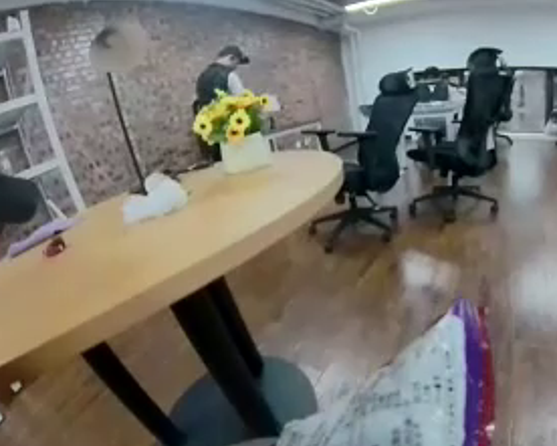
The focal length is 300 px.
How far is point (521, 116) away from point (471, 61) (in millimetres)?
4020

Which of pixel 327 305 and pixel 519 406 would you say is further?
pixel 327 305

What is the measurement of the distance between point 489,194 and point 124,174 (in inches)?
124.91

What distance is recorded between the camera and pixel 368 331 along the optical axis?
1116 mm

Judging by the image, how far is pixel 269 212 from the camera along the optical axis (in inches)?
14.46

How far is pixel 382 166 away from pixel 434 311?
1016 mm

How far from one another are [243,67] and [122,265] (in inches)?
162.51

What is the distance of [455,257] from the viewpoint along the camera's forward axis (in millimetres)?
1439

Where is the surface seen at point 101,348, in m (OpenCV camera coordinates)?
(-0.476, 0.297, 0.741)

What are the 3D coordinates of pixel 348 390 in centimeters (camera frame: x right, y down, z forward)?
(20.9, 54.7, 88.1)

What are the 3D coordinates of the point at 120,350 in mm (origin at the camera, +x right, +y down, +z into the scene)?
(-892, 638, 1560)

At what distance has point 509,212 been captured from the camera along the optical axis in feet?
5.813

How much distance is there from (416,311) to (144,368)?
4.220 ft

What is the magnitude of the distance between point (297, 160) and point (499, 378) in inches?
34.84

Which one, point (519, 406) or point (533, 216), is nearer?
point (519, 406)

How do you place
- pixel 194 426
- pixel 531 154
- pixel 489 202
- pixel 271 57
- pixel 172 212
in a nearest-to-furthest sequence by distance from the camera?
pixel 172 212
pixel 194 426
pixel 489 202
pixel 531 154
pixel 271 57

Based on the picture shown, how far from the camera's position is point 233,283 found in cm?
186.8

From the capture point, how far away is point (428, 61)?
4.239m

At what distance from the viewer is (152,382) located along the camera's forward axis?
4.058 ft

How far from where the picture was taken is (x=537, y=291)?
98.6 centimetres

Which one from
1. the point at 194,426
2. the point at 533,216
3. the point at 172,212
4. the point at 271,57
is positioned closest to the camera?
the point at 172,212

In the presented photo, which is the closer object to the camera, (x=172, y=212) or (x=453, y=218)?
(x=172, y=212)

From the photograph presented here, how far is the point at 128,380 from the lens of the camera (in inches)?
30.78
